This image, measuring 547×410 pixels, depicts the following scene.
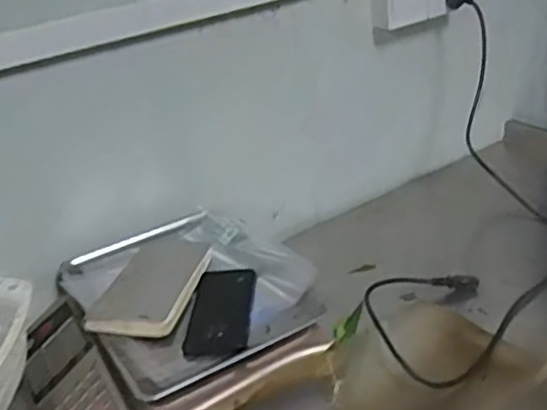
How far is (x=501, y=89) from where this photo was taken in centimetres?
129.9

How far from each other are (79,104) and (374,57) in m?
0.493

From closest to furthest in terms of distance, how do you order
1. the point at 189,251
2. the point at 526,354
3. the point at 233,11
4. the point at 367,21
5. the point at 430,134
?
the point at 526,354 → the point at 189,251 → the point at 233,11 → the point at 367,21 → the point at 430,134

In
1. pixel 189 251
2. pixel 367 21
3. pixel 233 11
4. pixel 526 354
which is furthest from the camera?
pixel 367 21

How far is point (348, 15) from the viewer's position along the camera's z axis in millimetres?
1068

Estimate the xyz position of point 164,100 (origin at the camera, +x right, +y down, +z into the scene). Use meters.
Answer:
(-0.162, -0.155, 0.983)

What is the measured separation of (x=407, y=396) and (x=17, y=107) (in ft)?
2.049

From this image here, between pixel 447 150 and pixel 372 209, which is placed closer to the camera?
pixel 372 209

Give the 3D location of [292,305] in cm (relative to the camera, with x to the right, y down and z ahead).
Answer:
(2.3, 12.0, 78.1)

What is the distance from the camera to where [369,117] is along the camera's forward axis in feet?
3.735

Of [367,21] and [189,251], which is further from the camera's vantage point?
[367,21]

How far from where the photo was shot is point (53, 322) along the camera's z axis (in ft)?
2.901

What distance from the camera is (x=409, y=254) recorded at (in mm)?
1075

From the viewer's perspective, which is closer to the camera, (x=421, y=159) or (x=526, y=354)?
(x=526, y=354)

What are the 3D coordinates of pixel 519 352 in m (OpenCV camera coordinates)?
(0.305, 0.183, 0.807)

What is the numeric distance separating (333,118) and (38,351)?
584mm

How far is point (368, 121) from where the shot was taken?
113.7 cm

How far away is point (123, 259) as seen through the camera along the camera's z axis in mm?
904

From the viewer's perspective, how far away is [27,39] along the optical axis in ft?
2.753

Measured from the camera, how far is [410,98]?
1167 mm

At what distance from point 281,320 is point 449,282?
298mm

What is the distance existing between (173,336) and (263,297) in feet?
0.408

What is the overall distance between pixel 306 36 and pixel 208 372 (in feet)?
1.911
